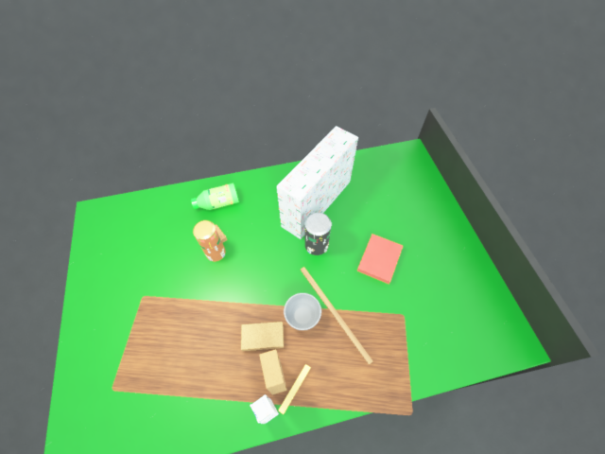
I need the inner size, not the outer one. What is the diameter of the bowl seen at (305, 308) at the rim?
around 3.3 inches
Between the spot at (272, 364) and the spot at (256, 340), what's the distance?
around 6.1 inches
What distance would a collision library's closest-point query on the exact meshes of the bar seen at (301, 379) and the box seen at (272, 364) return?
around 0.3 inches
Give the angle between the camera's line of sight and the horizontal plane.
around 59 degrees
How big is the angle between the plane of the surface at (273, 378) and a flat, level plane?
around 0 degrees
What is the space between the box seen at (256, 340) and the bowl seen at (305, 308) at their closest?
around 0.6 inches
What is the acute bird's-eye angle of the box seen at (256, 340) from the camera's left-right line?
around 4 degrees
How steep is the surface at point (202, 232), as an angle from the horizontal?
around 3 degrees
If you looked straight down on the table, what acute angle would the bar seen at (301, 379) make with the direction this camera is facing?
around 33 degrees
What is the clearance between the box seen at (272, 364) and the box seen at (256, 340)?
around 1.2 inches
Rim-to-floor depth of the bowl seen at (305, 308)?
around 1.5 inches
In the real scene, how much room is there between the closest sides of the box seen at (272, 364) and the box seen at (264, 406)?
around 0.4 inches
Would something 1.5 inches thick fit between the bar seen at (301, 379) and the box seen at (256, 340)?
yes
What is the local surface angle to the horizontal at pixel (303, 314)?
around 1 degree
